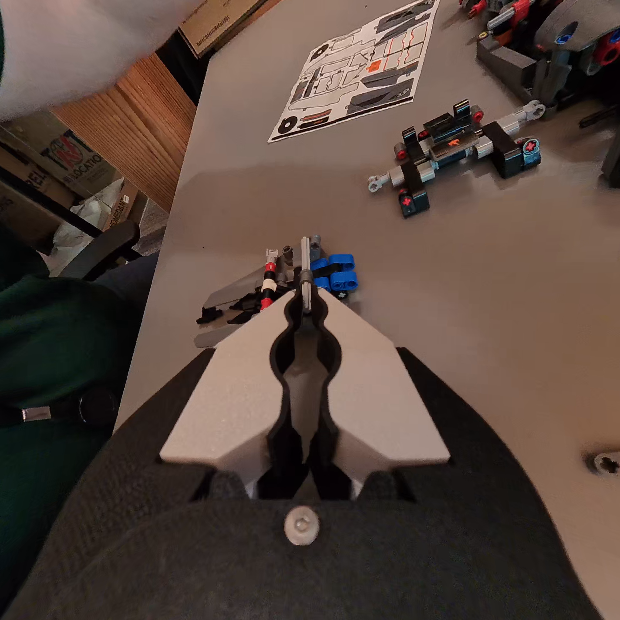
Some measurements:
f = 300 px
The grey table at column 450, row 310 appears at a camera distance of 15.7 cm.
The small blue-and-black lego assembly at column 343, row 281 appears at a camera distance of 17.0 cm.
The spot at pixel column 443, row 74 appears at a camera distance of 24.5 cm.
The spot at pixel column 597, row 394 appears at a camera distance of 11.6 cm.
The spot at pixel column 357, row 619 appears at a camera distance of 3.9 cm.
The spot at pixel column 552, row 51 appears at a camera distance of 15.9 cm.
